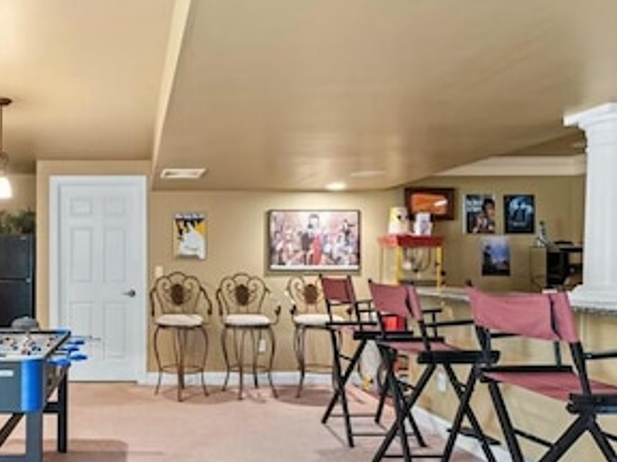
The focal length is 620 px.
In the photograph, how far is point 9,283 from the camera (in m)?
5.79

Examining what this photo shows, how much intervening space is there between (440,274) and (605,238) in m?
2.88

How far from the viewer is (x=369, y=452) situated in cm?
407

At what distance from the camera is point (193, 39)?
208 centimetres

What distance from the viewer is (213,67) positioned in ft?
7.83

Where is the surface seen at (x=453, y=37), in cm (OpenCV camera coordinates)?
(46, -66, 231)

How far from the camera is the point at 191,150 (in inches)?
161

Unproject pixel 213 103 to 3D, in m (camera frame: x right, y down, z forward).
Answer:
(-0.47, -0.60, 2.93)

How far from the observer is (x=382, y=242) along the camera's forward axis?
21.5ft

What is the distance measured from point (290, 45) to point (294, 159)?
243 centimetres

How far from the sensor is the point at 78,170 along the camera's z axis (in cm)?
577

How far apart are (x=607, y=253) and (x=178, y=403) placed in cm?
330

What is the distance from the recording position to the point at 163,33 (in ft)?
8.55

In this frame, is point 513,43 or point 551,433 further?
point 551,433

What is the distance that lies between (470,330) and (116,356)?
10.7 feet

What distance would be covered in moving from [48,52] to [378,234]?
453cm

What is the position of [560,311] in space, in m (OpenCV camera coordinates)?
(0.84, 0.29, 2.42)

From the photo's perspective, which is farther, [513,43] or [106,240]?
[106,240]

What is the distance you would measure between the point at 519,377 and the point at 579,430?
17.5 inches

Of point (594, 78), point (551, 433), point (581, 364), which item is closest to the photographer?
point (581, 364)

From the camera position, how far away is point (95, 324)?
19.0ft

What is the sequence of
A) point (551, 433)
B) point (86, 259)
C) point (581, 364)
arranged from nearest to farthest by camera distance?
point (581, 364)
point (551, 433)
point (86, 259)
